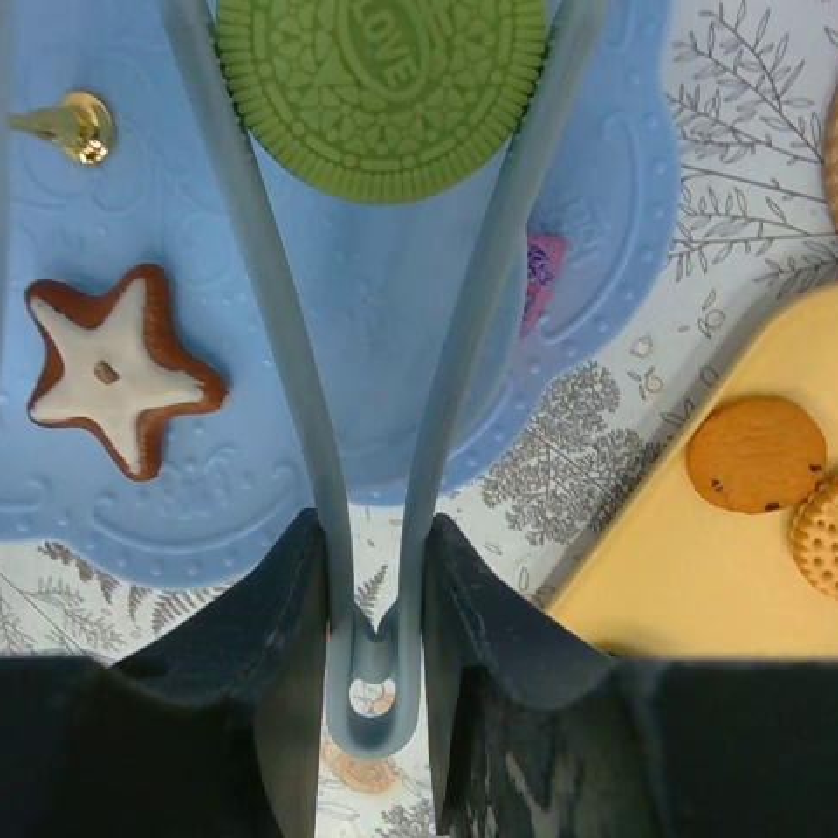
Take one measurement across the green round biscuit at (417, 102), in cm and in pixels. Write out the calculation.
Physical size: about 4.0 cm
Edge pixels: (234, 102), (528, 102)
Apparent size = 528 - 234 = 294 px
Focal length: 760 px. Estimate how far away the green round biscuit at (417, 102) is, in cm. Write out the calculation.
Distance from the camera = focal length * physical size / apparent size = 760 * 4.0 / 294 = 10.3 cm
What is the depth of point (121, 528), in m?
0.184
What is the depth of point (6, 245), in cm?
16.8
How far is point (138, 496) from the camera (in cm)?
18.1
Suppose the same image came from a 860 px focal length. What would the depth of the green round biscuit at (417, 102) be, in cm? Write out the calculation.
Distance from the camera = focal length * physical size / apparent size = 860 * 4.0 / 294 = 11.7 cm
